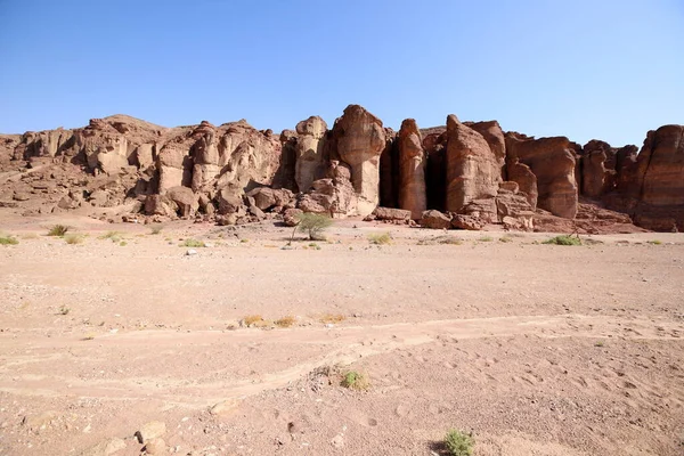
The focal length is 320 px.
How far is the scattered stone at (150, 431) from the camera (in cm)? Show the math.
Edge pixels: (136, 437), (165, 425)
Physical size ≈ 28.4 cm
Size in pixels = √((165 - 136)² + (437 - 425)²) = 31 px
Depth = focal length · physical size / size in pixels = 320 · 28.4 / 31 = 293.2 cm
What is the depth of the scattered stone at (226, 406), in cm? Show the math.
Edge pixels: (209, 412), (239, 402)
Physical size ≈ 31.9 cm
Size in pixels = √((239 - 209)² + (412 - 402)²) = 32 px
Depth = focal length · physical size / size in pixels = 320 · 31.9 / 32 = 319.0 cm
